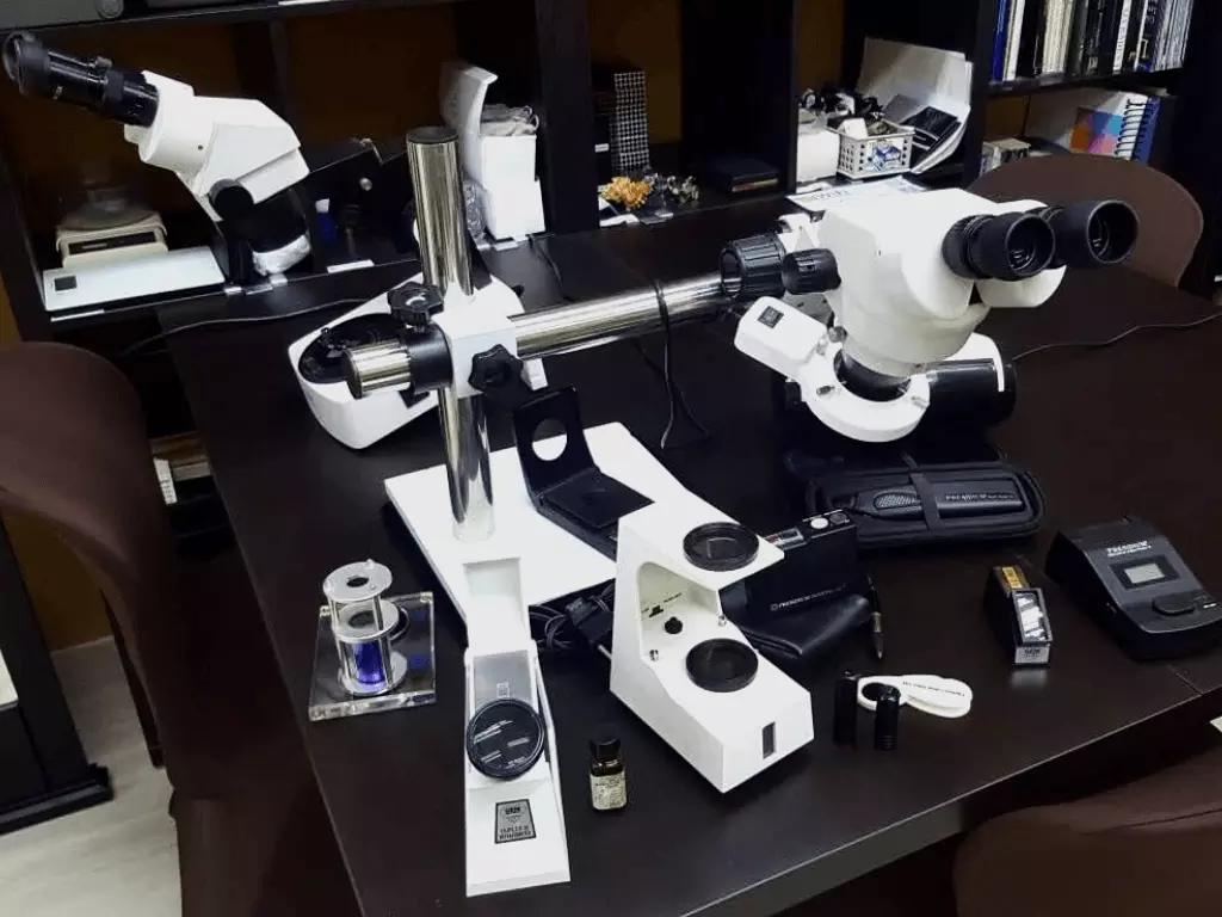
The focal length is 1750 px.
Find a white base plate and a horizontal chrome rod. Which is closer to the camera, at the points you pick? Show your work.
White base plate: pixel (523, 521), depth ≈ 151.5 cm
Horizontal chrome rod: pixel (544, 333), depth ≈ 134.9 cm
Comparison: 134.9 < 151.5
Closer: horizontal chrome rod
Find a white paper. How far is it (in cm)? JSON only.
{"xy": [919, 87], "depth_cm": 237.0}
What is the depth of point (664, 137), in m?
2.48
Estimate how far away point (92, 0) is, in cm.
179.6
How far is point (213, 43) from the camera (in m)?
2.14
